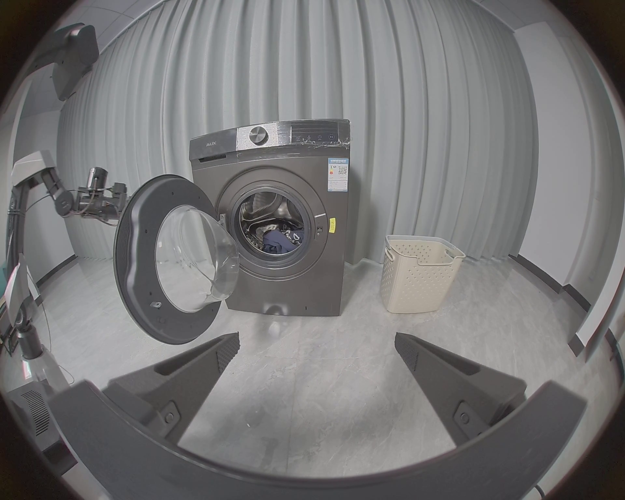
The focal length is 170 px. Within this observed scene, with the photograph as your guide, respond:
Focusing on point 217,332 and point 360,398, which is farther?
point 217,332

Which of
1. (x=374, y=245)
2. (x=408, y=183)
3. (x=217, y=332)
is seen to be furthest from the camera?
(x=374, y=245)

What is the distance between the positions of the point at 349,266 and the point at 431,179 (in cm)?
87.8

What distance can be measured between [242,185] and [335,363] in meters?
0.77

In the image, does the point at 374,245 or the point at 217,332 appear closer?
the point at 217,332

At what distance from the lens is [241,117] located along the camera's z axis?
0.86 meters

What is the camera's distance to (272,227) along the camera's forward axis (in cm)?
78.6

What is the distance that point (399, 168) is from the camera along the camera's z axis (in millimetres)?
973

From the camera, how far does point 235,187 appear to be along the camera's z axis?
56.6 cm

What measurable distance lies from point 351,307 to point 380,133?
107.7cm

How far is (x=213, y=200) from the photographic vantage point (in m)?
0.58

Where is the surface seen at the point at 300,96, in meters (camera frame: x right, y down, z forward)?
(-0.072, -0.911, 0.791)

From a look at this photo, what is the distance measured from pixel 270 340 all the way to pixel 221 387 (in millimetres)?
286

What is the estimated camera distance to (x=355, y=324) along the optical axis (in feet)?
2.54

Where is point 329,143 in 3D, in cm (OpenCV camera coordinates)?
(5.5, -33.5, 47.6)

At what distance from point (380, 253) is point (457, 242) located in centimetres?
73.4

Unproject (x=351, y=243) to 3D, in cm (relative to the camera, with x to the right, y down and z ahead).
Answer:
(28.0, -4.7, 119.3)

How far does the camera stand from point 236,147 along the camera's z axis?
491 mm

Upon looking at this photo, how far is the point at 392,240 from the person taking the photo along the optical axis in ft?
2.90

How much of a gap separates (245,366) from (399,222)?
1.26m

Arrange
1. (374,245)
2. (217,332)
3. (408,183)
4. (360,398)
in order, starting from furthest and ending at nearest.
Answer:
(374,245)
(408,183)
(217,332)
(360,398)

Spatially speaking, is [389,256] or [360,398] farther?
[389,256]

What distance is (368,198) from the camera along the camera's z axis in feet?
3.57
